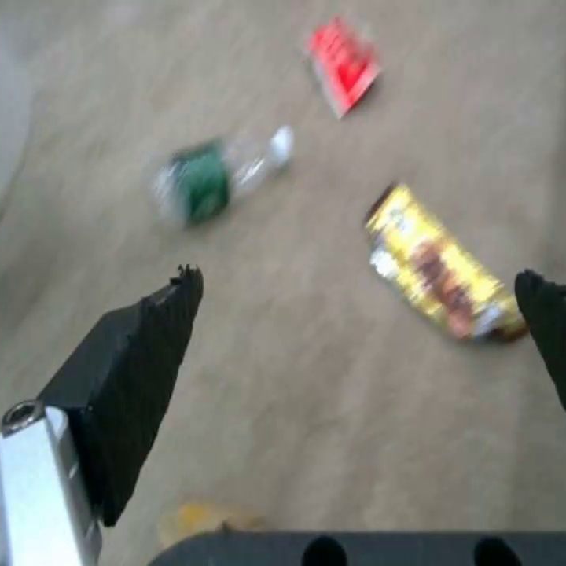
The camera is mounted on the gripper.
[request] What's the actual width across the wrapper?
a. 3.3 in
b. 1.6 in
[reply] a
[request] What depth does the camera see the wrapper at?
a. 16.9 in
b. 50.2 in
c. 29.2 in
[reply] a
